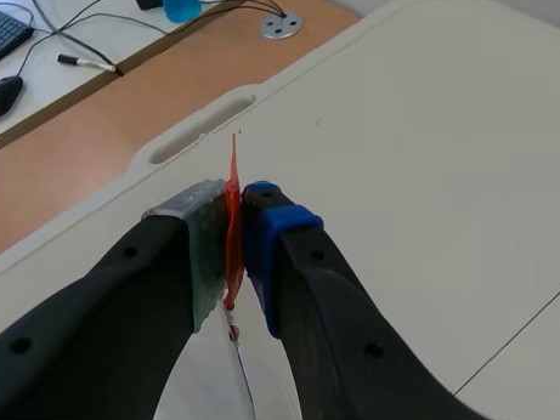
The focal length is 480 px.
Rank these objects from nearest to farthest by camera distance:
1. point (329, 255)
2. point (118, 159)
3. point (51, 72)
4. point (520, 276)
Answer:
point (329, 255) < point (520, 276) < point (118, 159) < point (51, 72)

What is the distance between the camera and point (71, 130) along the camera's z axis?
2.542 feet

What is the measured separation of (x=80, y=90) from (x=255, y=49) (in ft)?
1.034

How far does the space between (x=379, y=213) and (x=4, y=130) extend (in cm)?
72.5

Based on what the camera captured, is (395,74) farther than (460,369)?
Yes

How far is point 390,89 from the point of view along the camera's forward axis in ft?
1.236

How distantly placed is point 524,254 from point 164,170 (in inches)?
10.20

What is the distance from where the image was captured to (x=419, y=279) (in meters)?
0.285

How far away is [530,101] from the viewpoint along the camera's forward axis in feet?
1.123

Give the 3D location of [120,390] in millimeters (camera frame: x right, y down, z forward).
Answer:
(-26, 30, 80)

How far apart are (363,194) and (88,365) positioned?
0.893 ft

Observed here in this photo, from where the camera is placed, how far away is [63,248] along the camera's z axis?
0.348m

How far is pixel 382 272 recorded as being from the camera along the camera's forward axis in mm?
293

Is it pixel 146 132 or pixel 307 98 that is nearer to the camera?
pixel 307 98

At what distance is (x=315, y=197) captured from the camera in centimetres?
33.3

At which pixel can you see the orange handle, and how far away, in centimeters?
(233, 217), 12.3 centimeters

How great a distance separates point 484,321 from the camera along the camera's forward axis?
264mm

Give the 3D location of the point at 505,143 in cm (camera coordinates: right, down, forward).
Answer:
(15.7, -4.6, 32.6)
